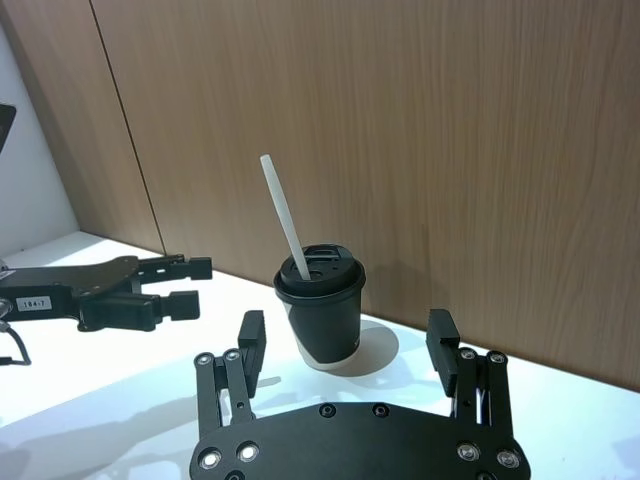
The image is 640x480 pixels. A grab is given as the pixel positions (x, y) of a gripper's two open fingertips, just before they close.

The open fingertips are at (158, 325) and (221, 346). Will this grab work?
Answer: Yes

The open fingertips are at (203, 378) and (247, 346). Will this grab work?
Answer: No

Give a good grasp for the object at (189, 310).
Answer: [[190, 318], [195, 343]]

